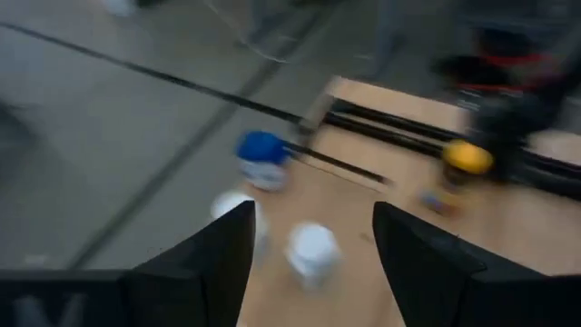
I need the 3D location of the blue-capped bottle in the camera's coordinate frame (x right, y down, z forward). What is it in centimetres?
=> [-4.0, -1.7, 37.0]
